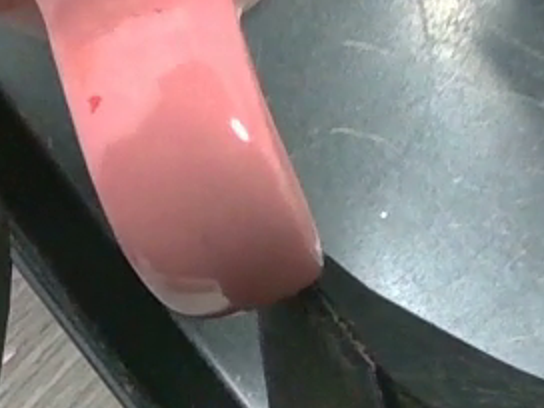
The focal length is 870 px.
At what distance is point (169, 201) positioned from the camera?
0.099m

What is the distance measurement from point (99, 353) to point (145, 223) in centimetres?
8.3

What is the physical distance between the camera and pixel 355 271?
200mm

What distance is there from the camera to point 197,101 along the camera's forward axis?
3.79 inches

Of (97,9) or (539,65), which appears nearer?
(97,9)

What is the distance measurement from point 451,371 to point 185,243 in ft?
0.108

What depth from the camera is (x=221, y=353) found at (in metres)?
0.201

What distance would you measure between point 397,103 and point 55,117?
0.077 meters

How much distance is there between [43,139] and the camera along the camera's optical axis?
19.3 cm

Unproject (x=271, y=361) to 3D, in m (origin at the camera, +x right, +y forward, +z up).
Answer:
(-0.001, 0.132, -0.023)

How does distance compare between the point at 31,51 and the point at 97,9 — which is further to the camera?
the point at 31,51

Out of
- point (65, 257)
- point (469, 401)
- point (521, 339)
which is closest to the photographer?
point (469, 401)

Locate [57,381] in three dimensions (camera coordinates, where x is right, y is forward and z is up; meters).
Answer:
(-0.051, 0.201, -0.041)

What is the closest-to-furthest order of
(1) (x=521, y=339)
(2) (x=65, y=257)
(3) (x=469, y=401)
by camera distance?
(3) (x=469, y=401) < (2) (x=65, y=257) < (1) (x=521, y=339)

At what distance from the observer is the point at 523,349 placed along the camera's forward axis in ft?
0.665

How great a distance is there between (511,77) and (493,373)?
4.80 inches

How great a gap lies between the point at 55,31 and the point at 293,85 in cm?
10.5

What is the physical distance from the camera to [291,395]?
0.115 m

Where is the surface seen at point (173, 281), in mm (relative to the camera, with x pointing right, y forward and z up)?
(-12, 105, -9)

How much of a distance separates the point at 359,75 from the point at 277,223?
0.323ft

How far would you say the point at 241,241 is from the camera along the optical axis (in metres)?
0.103

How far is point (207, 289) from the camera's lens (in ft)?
0.352
